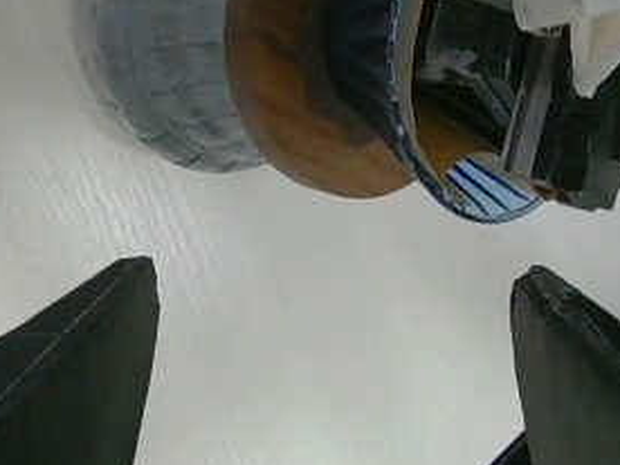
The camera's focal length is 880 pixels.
Between the surface at (x=61, y=84) and the surface at (x=340, y=322), the object deeper in the scene is the surface at (x=340, y=322).
Comparing how far the surface at (x=32, y=394) and the surface at (x=297, y=32) are from the camera, the nearer is the surface at (x=32, y=394).
The distance from the camera to the surface at (x=86, y=79) is 32.3 cm.
The image puts the surface at (x=90, y=212) at a depth of 33.5 cm.
The surface at (x=540, y=46) has a depth from the camera of 16.5 cm.
A straight line from the surface at (x=61, y=84) to the surface at (x=340, y=322) would be 17.9 cm long.
Straight-line distance, the surface at (x=86, y=79) to the surface at (x=32, y=394): 24.8 cm.
